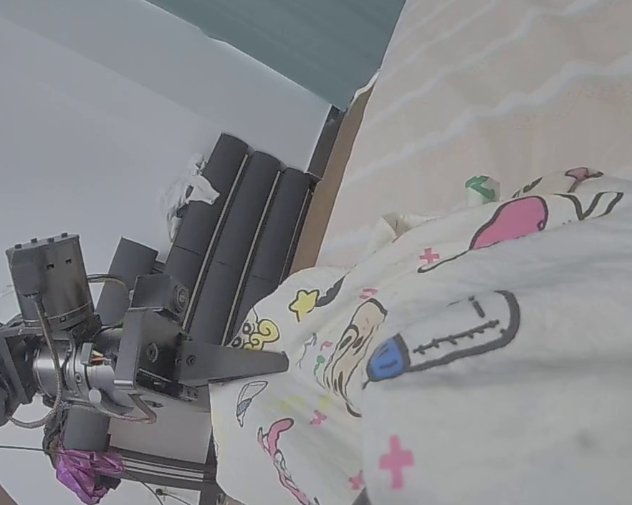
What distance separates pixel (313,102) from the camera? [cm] It's 206.9 cm away.
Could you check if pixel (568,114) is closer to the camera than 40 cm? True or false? True
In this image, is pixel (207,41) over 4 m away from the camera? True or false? False
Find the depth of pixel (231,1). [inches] It's roughly 62.9 in from the lens.
